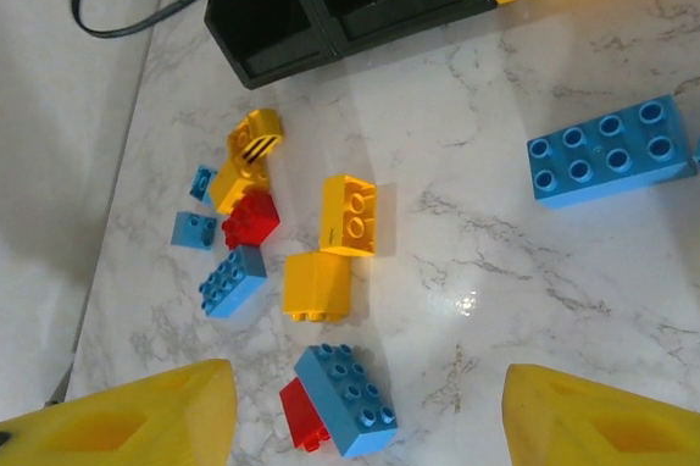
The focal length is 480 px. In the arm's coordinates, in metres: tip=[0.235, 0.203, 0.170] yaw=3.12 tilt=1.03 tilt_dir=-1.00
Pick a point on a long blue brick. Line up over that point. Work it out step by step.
Long blue brick: at (609, 149)
Where the gripper would land: (624, 384)
Offset right in the image ~ 0.017 m, after correcting for the viewing angle (in raw pixels, the point is left of the landing spot)
Offset up in the image ~ 0.096 m
Image right, in the arm's axes = (cos(yaw), sin(yaw)) = (cos(3.12), sin(3.12)) = (-1.000, 0.022)
Image up, in the arm's axes = (-sin(yaw), cos(yaw)) = (-0.022, -1.000)
Move = offset right * image right + offset up * image up = 0.017 * (-1.000, 0.022) + 0.096 * (-0.022, -1.000) = (-0.019, -0.096) m
Target = tip + move = (0.235, 0.203) + (-0.019, -0.096) = (0.216, 0.107) m
Length of the move = sqrt((-0.019)**2 + (-0.096)**2) = 0.098 m
Already lined up (within 0.02 m)? 0.098 >= 0.02, so no
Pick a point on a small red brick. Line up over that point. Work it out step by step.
Small red brick: at (300, 415)
Where the gripper would land: (624, 384)
Offset right in the image ~ -0.190 m
Offset up in the image ~ -0.019 m
Image right, in the arm's axes = (cos(yaw), sin(yaw)) = (cos(3.12), sin(3.12)) = (-1.000, 0.022)
Image up, in the arm's axes = (-sin(yaw), cos(yaw)) = (-0.022, -1.000)
Move = offset right * image right + offset up * image up = -0.190 * (-1.000, 0.022) + (-0.019) * (-0.022, -1.000) = (0.190, 0.015) m
Target = tip + move = (0.235, 0.203) + (0.190, 0.015) = (0.425, 0.218) m
Length of the move = sqrt(0.190**2 + 0.015**2) = 0.191 m
Already lined up (within 0.02 m)? 0.191 >= 0.02, so no
